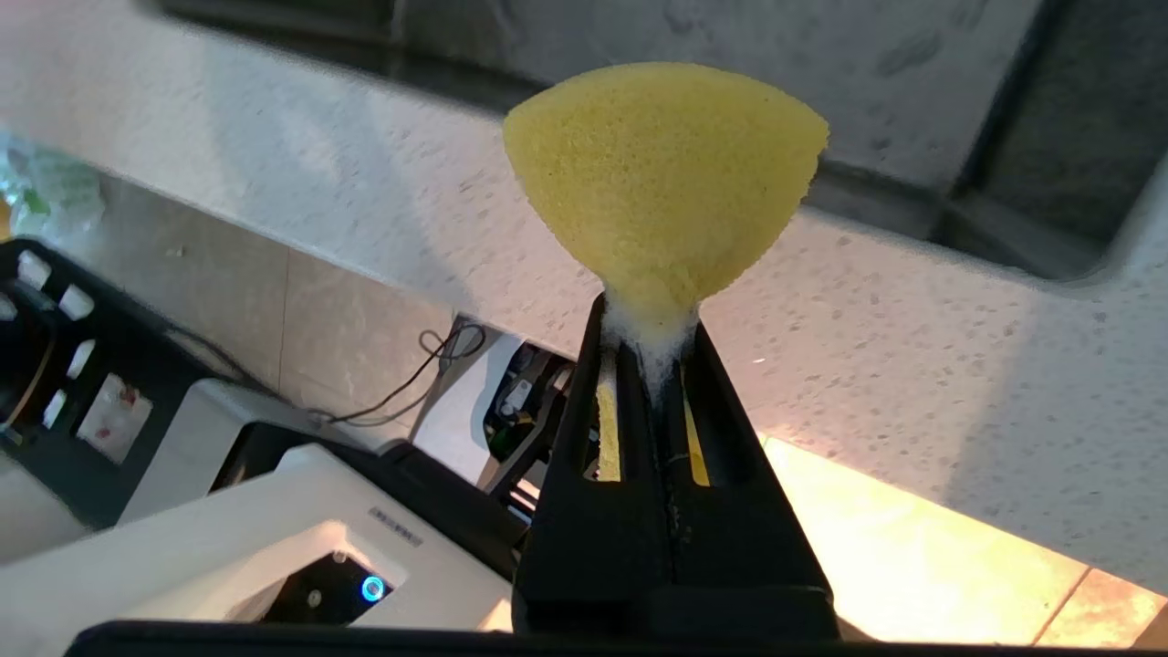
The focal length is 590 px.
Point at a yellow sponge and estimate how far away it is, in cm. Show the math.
Location: (662, 151)
Edges: (564, 247), (753, 80)
Span in the image = sqrt((753 - 564)^2 + (247 - 80)^2) = 252 px
Physical span: about 4.2 cm
Depth = focal length * physical span / span in the image = 590 * 4.2 / 252 = 9.8 cm
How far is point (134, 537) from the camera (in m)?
0.270
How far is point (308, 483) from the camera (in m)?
0.383
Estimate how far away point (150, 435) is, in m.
0.437
